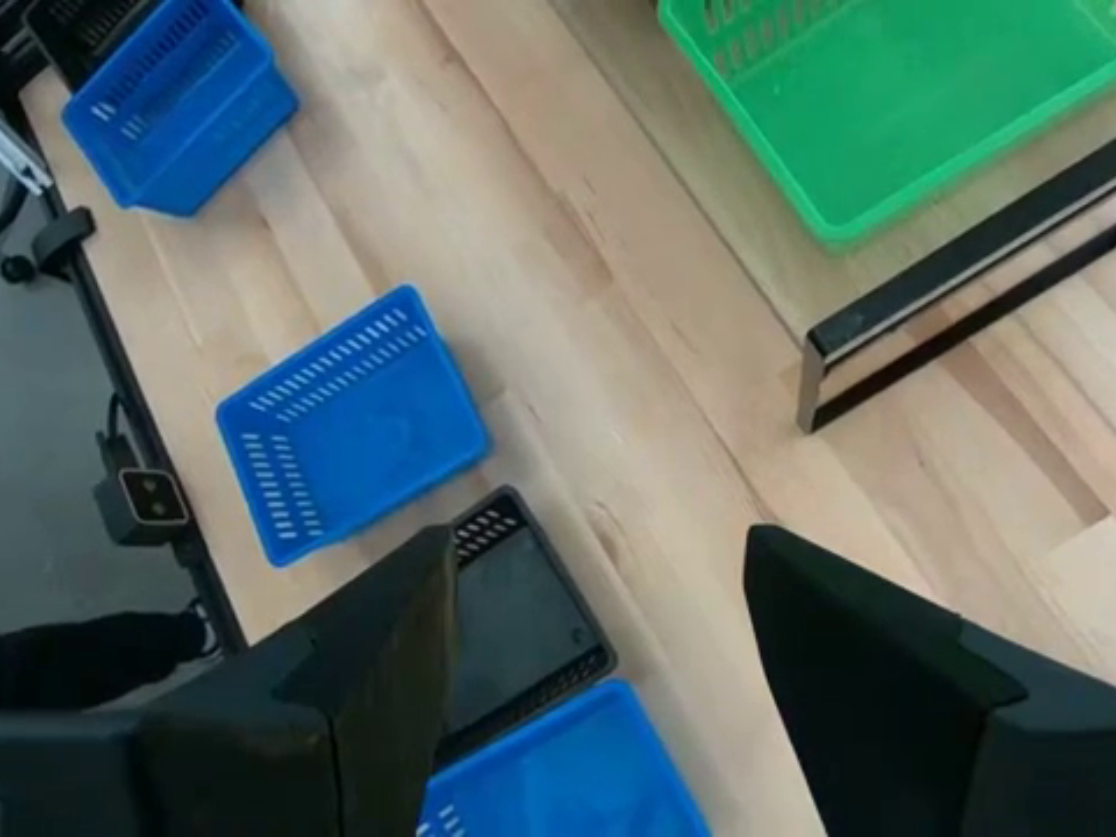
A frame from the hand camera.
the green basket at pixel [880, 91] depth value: 43.4 centimeters.
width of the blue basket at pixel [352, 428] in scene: 15.5 centimeters.
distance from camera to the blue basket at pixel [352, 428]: 51.2 centimeters.
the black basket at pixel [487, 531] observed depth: 44.6 centimeters.
